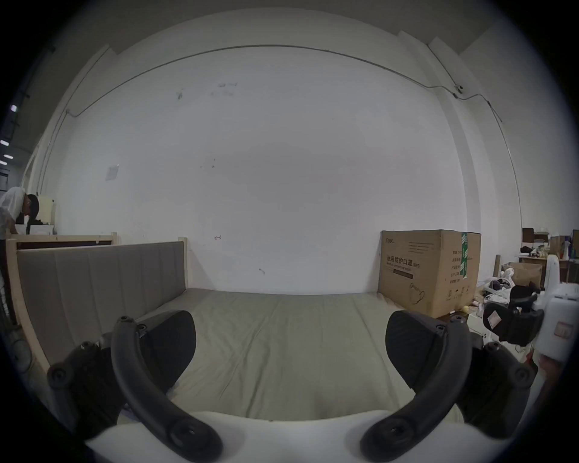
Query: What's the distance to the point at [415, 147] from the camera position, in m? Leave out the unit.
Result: 1.305
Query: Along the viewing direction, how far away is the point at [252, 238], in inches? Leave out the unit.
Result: 47.0
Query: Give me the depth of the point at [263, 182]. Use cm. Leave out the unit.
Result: 120.6
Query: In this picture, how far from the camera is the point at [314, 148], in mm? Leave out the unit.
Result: 1236
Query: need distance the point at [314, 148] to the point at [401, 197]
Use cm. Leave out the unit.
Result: 87.1
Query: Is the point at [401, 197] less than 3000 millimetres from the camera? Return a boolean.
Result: true
